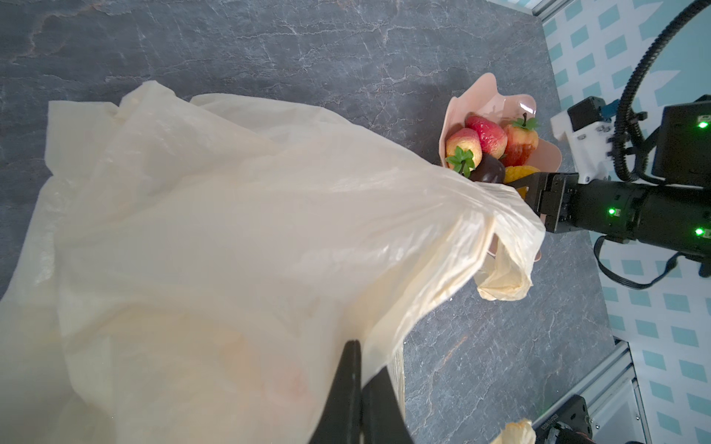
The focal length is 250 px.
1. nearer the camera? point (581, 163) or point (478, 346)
That would be point (581, 163).
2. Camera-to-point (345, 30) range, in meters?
Somewhere near 0.344 m.
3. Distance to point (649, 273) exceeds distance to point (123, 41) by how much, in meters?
by 0.269 m
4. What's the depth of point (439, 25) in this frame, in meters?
Point (439, 25) sits about 0.426 m away.
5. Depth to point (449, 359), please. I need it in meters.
Its depth is about 0.351 m.
